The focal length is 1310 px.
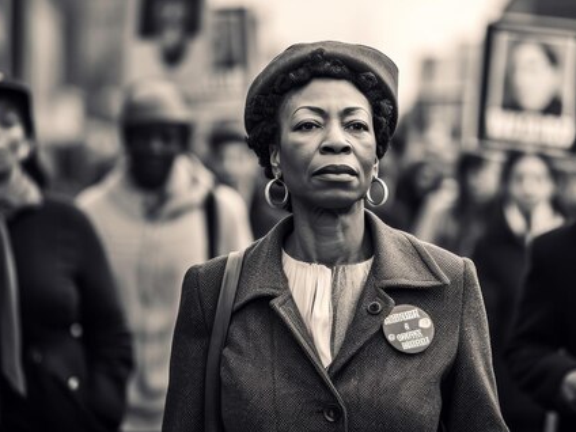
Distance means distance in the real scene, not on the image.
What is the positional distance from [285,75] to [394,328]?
74 cm

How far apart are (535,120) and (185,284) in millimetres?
6397

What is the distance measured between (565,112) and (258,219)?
241 centimetres

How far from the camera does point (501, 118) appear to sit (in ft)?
32.3

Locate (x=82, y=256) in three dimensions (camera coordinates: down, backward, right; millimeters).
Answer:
(165, -5428, -847)

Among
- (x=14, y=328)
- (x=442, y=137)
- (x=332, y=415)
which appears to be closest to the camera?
(x=332, y=415)

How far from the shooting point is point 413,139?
98.1 ft

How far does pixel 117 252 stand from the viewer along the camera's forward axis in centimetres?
674

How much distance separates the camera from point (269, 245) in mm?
3659

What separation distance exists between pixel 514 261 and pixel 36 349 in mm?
3812

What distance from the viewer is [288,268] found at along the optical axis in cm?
362

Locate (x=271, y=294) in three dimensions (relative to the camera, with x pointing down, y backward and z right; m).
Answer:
(0.21, -3.48, -0.04)

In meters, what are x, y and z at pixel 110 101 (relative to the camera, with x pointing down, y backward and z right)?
(-5.24, -60.12, -8.08)

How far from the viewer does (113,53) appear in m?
72.9

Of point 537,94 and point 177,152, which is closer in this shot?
point 177,152

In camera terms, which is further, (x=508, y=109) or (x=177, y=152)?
(x=508, y=109)

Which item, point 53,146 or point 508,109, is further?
point 53,146

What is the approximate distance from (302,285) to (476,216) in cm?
676

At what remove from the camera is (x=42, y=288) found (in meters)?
5.26

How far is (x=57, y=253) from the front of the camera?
5.37 m

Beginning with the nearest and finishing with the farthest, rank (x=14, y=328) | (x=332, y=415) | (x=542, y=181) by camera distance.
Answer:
(x=332, y=415)
(x=14, y=328)
(x=542, y=181)

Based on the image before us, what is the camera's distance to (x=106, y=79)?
236 feet

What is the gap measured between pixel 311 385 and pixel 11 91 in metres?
2.69
